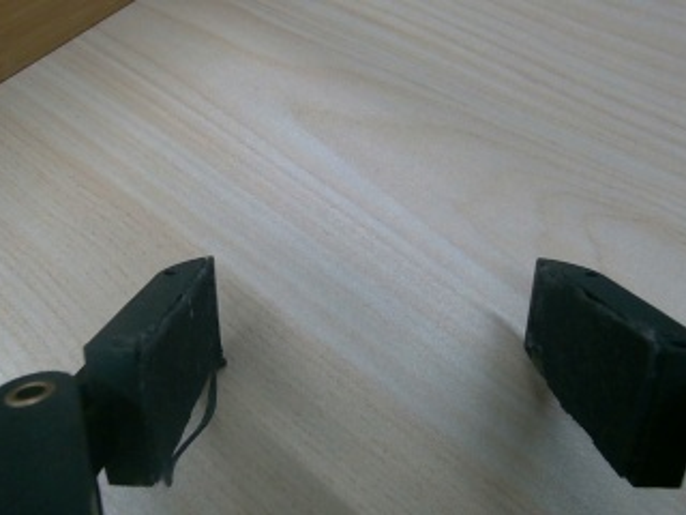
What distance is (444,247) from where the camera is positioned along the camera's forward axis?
0.12 meters

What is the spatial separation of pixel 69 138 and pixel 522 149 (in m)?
0.13

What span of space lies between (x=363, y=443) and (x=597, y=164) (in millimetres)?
103

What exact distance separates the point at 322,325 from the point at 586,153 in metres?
0.09

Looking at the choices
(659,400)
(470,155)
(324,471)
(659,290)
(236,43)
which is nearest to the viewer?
(659,400)

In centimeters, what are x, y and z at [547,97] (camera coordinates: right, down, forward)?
(6.5, -5.1, 14.9)

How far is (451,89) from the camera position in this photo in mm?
150

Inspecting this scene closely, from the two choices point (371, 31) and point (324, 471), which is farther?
point (371, 31)

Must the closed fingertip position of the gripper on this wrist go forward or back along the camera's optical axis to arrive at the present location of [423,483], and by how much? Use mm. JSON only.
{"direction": "back", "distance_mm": 20}

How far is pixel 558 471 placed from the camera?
94 mm

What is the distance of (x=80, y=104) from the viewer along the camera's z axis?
14.3 cm

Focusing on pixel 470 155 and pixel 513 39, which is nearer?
pixel 470 155

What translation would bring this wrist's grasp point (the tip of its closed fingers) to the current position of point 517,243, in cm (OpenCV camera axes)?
(3.9, -1.0, 0.9)

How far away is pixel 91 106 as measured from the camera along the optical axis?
14.2cm

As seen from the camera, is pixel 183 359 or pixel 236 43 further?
pixel 236 43

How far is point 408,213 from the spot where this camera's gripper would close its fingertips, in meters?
0.03

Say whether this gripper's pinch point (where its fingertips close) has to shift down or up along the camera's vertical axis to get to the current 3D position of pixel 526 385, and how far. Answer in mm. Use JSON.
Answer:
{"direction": "down", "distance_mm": 22}

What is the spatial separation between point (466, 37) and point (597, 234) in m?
0.09

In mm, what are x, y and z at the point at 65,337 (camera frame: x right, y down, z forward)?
(-64, 19, 106)

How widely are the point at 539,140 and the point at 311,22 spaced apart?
89mm

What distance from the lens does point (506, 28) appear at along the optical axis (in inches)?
6.51

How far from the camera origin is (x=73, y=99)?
14.4 cm

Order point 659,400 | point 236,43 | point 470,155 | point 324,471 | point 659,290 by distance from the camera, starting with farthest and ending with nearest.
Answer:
point 236,43
point 470,155
point 659,290
point 324,471
point 659,400

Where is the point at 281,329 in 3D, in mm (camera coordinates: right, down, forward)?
(-14, 17, 108)

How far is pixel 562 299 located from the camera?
81mm

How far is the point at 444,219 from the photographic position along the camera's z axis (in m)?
0.12
